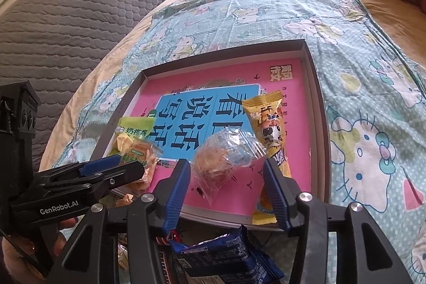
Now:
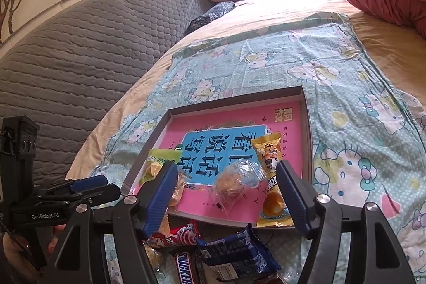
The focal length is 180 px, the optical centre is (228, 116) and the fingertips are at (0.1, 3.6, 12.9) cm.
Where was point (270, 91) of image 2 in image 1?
[264, 44]
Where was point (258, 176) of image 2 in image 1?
[253, 151]
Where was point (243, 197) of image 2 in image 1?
[232, 180]
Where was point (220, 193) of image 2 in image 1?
[200, 176]
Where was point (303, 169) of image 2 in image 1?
[310, 142]
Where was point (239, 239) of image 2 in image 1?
[229, 249]
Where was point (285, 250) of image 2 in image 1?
[289, 251]
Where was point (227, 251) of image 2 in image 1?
[212, 261]
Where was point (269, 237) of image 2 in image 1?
[268, 236]
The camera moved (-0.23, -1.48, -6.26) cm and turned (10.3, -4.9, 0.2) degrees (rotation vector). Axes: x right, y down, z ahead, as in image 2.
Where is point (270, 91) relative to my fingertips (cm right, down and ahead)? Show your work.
Match in image 1: (264, 44)
Lens distortion: too large to triangulate
Estimated depth ≈ 30.9 cm
Right of the camera ≈ 7.4 cm
Down from the camera ≈ -4.3 cm
Offset = (right, down, depth) − fingertips = (7.4, -4.3, 30.9) − (0.1, 3.6, 12.9) = (7.3, -7.9, 18.0) cm
Between the fingers? no
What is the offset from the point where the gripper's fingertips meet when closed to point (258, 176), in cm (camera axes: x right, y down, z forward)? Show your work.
Match in image 1: (253, 151)
Lens distortion: too large to triangulate
Estimated depth ≈ 18.8 cm
Right of the camera ≈ 3.4 cm
Down from the camera ≈ 6.5 cm
Offset = (right, down, depth) − fingertips = (3.4, 6.5, 18.8) − (0.1, 3.6, 12.9) = (3.3, 2.9, 5.9) cm
Between the fingers? no
